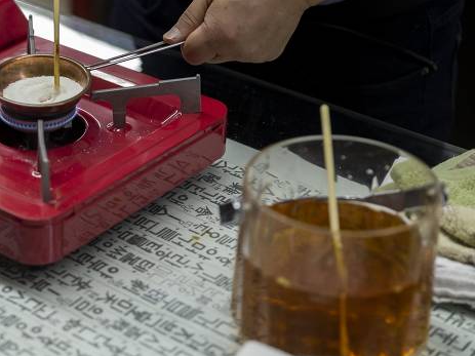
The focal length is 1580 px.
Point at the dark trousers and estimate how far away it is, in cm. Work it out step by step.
Location: (332, 47)
Edges: (114, 7), (456, 69)
Span in pixels = √((456 - 114)² + (69 - 7)²) = 348 px
Actual span ≈ 35.8 cm
Distance from the camera = focal length × actual span / span in pixels = 1580 × 35.8 / 348 = 162.5 cm
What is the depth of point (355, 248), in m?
1.109
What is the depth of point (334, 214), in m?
1.149
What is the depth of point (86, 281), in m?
1.271
